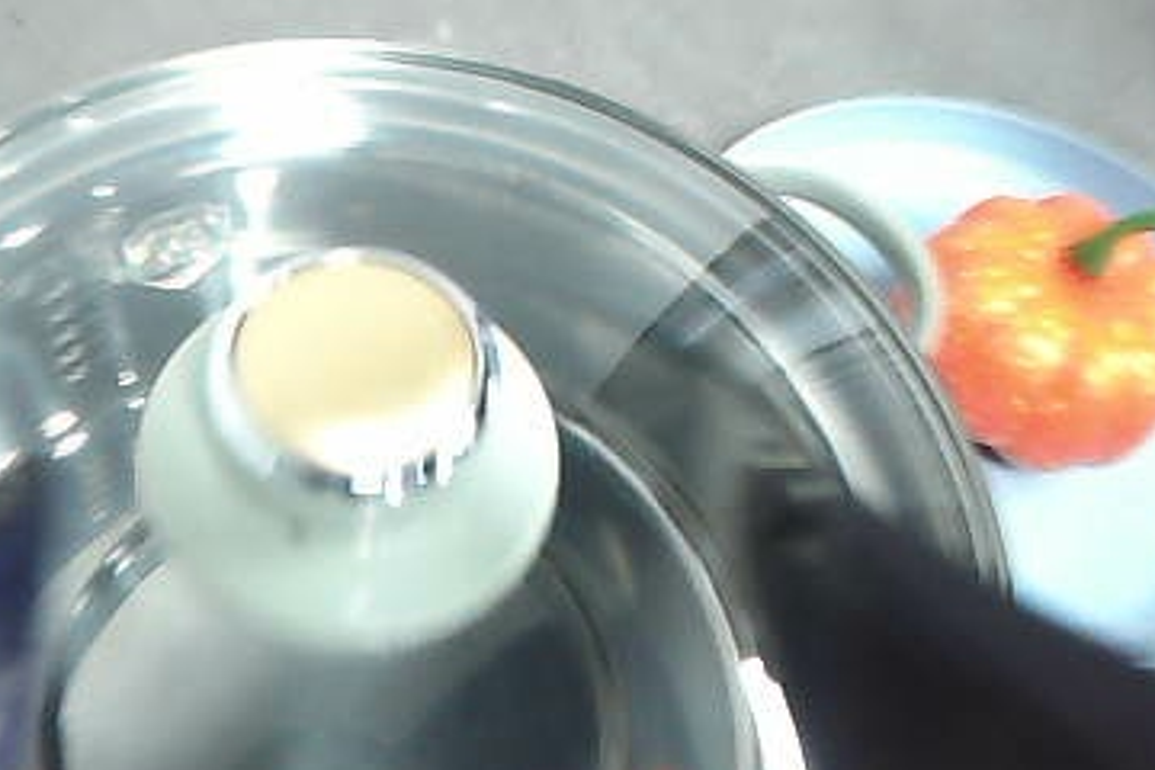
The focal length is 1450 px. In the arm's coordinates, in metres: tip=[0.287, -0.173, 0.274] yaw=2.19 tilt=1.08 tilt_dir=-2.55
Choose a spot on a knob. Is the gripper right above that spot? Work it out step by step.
Knob: pixel (351, 441)
Going straight down, the gripper lands: below the image
Gap right in the image: about -0.004 m
Gap up in the image: about 0.046 m
Image right, in the arm's axes = (cos(yaw), sin(yaw)) = (cos(2.19), sin(2.19)) = (-0.580, 0.814)
Image up, in the arm's axes = (-sin(yaw), cos(yaw)) = (-0.814, -0.580)
Move = gap right * image right + gap up * image up = -0.004 * (-0.580, 0.814) + 0.046 * (-0.814, -0.580) = (-0.035, -0.030) m
New position = tip + move = (0.287, -0.173) + (-0.035, -0.030) = (0.252, -0.203) m
Distance to move = sqrt((-0.035)^2 + (-0.030)^2) = 0.046 m
Lined up (within 0.02 m)? 0.046 >= 0.02, so no
